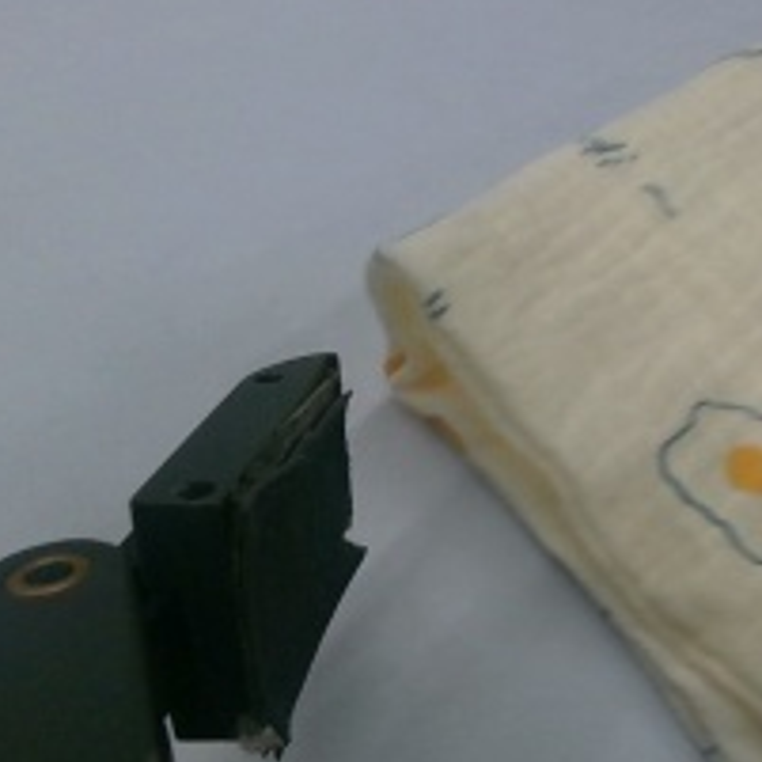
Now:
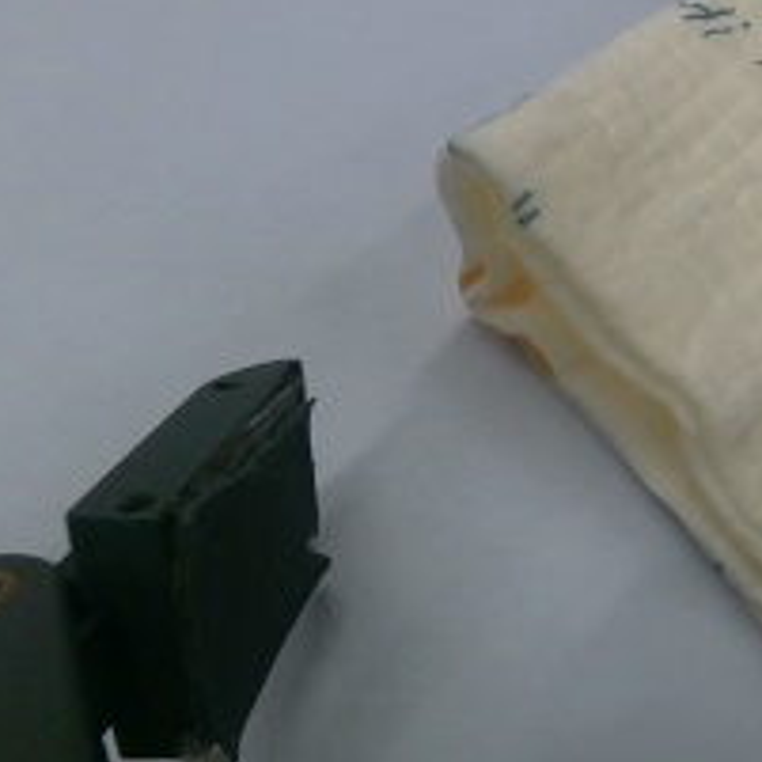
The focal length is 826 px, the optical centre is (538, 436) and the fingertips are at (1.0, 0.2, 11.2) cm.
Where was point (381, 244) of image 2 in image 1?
[310, 334]
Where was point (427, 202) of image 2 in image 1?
[350, 299]
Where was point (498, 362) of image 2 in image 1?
[418, 438]
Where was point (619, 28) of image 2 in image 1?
[526, 160]
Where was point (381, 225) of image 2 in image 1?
[309, 318]
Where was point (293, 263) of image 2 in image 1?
[231, 348]
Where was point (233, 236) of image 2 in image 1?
[175, 323]
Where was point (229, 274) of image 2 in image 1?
[172, 356]
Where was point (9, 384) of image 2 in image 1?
out of view
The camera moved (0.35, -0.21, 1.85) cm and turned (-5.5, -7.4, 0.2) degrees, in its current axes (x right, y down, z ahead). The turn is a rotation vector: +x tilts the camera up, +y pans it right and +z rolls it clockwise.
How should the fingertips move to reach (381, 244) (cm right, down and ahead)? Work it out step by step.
Match in image 1: (310, 334)
Lens distortion: small
Without the rotation = (310, 334) rotated by (5.5, 7.4, -0.2) degrees = (418, 257)
Shift in x = 418 - 381 = 37 px
Pixels from centre = 418 - 538 = -120 px
Depth = (focal length * move right - pixels from centre * move ahead) / shift = (826 * 0.35 - (-120) * 1.85) / 37 = (289.1 - (-222)) / 37 = 511.1 / 37 = 13.8 cm
Right of the camera = (x - centre x) * depth / focal length = (381 - 538) * 13.8 / 826 = -2.6 cm
Down from the camera = (y - centre y) * depth / focal length = (244 - 436) * 13.8 / 826 = -3.2 cm
From the fingertips = (right, down, depth) - fingertips = (-2.6, -3.2, 13.8) - (1.0, 0.2, 11.2) = (-3.6, -3.4, 2.6) cm
Would closing now pinch that exact spot? no
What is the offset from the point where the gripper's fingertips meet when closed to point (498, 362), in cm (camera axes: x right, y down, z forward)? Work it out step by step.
Match in image 1: (418, 438)
Lens distortion: small
Without the rotation = (418, 438) rotated by (5.5, 7.4, -0.2) degrees = (525, 359)
Shift in x = 525 - 498 = 27 px
Pixels from centre = 525 - 538 = -13 px
Depth = (focal length * move right - pixels from centre * move ahead) / shift = (826 * 0.35 - (-13) * 1.85) / 27 = (289.1 - (-24.05)) / 27 = 313.15 / 27 = 11.6 cm
Right of the camera = (x - centre x) * depth / focal length = (498 - 538) * 11.6 / 826 = -0.6 cm
Down from the camera = (y - centre y) * depth / focal length = (362 - 436) * 11.6 / 826 = -1.0 cm
From the fingertips = (right, down, depth) - fingertips = (-0.6, -1.0, 11.6) - (1.0, 0.2, 11.2) = (-1.6, -1.2, 0.4) cm
Would closing now pinch that exact spot? maybe
